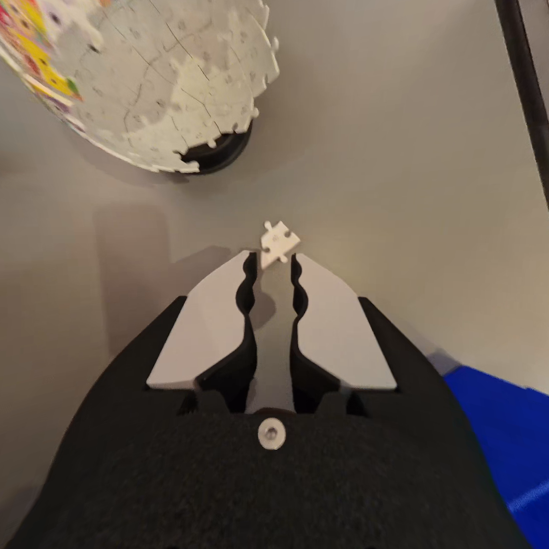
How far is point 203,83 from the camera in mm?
171

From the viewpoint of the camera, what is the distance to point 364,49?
0.19 metres

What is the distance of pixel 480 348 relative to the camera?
0.753 feet

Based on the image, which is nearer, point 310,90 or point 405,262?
point 310,90

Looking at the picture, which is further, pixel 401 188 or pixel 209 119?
pixel 401 188

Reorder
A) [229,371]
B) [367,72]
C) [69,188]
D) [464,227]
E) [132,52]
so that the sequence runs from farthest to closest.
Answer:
1. [464,227]
2. [367,72]
3. [69,188]
4. [132,52]
5. [229,371]

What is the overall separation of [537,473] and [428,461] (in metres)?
0.16

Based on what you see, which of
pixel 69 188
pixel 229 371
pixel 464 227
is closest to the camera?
pixel 229 371

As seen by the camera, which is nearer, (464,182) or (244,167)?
(244,167)

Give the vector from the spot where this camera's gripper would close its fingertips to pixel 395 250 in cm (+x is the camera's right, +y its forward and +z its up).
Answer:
(11.1, 6.7, 1.1)

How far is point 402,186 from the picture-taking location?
206 mm

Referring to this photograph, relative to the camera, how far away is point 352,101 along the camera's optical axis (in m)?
0.19

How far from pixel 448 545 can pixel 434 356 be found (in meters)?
0.23

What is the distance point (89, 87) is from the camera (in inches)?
5.47

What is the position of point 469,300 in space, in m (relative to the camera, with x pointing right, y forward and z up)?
(0.189, 0.223, -0.025)

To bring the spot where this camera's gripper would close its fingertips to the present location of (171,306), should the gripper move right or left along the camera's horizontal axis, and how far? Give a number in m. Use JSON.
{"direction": "left", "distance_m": 0.038}

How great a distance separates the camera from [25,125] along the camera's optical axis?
166 millimetres

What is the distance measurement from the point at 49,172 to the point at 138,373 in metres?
0.20

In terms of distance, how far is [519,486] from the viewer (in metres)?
0.12

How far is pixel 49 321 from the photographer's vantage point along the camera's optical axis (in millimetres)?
179

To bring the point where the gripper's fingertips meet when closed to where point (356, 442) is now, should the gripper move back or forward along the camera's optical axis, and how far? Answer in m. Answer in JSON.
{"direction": "back", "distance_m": 0.095}

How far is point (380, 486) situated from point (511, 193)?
29.5 centimetres

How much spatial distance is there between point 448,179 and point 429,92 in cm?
7.7

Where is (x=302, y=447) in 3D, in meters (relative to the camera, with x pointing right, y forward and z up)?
(0.006, 0.047, -0.035)

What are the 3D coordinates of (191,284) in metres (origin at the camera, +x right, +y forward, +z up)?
(-0.068, 0.191, -0.008)

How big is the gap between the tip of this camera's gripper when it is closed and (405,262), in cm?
14.0
